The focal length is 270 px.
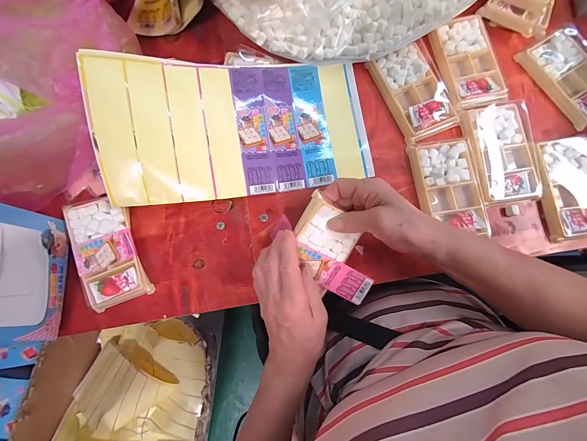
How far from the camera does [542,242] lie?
1.176 ft

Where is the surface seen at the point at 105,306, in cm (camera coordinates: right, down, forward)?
(-23.1, 10.5, 33.4)

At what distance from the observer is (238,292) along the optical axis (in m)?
0.347

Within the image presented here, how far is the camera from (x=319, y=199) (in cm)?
28.8

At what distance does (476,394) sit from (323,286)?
17.0cm

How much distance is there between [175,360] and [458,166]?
81.3 centimetres

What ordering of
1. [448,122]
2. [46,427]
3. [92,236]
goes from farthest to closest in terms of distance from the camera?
[46,427] > [448,122] > [92,236]

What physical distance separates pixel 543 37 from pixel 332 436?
1.890 feet

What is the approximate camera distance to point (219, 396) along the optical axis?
3.086 ft

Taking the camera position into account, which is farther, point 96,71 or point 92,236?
point 92,236

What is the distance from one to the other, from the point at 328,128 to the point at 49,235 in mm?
370

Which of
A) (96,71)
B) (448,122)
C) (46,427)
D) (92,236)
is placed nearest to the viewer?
(96,71)

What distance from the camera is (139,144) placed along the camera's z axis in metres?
0.316

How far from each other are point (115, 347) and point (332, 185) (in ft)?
3.021

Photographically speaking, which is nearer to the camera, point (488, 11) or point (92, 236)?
point (92, 236)

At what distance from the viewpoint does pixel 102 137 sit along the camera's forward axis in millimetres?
307

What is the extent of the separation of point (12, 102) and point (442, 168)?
534mm

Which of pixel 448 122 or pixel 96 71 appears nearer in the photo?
pixel 96 71

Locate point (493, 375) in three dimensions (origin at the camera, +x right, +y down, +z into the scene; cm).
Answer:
(14.2, 11.0, 19.3)

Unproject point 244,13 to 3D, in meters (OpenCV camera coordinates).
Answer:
(-0.064, -0.269, 0.354)

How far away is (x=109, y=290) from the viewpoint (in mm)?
330

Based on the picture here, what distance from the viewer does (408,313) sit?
0.327 m

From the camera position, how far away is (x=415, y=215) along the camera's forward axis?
26.5 cm
